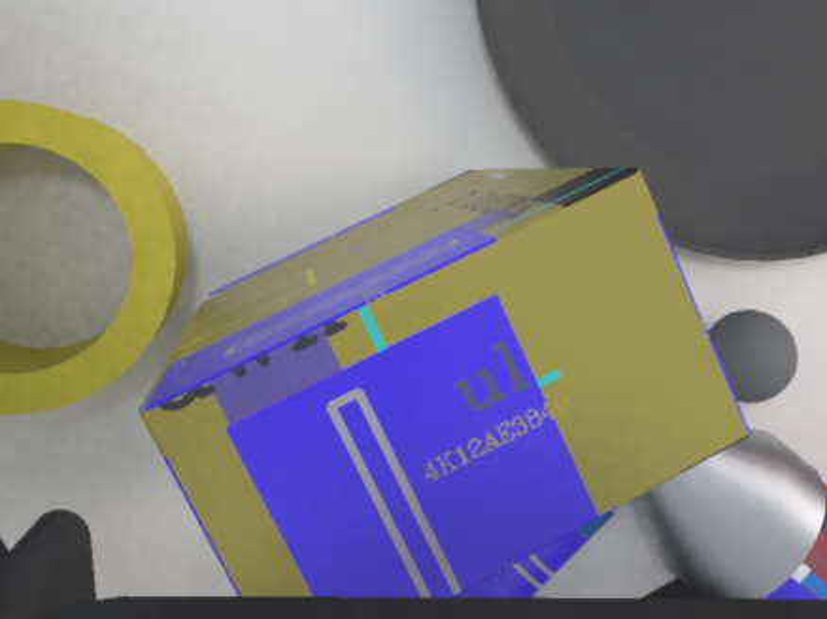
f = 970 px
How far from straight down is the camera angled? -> 11°.
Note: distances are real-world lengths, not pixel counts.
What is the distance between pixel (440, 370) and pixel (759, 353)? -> 0.22m.
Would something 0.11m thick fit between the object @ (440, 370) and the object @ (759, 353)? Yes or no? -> No.
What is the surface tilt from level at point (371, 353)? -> 0°.
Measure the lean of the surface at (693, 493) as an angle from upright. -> 61°.
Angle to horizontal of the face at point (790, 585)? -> 15°.
